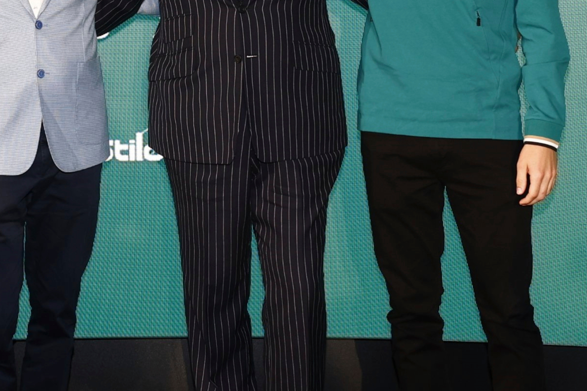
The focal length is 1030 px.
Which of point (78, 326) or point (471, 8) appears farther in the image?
point (78, 326)

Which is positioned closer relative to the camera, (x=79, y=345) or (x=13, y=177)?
(x=13, y=177)

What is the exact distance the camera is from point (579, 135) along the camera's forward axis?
3.34 metres

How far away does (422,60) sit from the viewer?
2600 mm

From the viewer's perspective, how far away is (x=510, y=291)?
267 cm

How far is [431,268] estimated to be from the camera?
277cm

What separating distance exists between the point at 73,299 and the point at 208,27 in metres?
0.86

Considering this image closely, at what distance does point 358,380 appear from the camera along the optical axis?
344cm

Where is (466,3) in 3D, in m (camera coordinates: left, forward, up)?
(-0.42, 2.57, 0.47)

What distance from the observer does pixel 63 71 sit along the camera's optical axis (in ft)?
8.66

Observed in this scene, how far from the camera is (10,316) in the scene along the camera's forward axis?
273cm

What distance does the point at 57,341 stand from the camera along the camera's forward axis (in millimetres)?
2855

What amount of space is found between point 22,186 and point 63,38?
0.40m

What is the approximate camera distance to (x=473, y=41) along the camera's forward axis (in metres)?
2.58

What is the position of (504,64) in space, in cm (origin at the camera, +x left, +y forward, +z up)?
(-52, 262, 33)

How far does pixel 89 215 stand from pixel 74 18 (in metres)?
0.54

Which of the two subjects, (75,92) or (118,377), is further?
(118,377)

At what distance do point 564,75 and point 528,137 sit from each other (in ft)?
0.79

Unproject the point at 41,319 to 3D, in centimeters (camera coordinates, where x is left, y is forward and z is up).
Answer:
(70, 283, -34)

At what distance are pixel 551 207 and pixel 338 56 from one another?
917mm

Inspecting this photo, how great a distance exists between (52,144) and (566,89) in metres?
1.64
